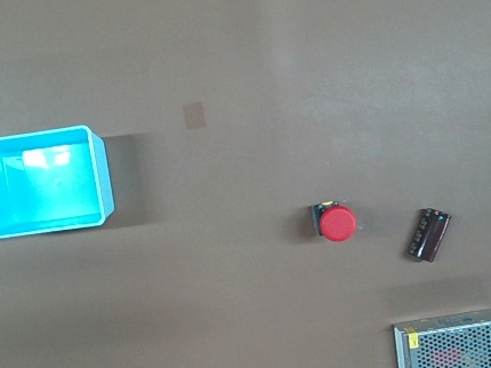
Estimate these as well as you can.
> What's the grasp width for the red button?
The red button: about 3.8 cm.
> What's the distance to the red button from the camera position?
It's about 47.1 cm away.
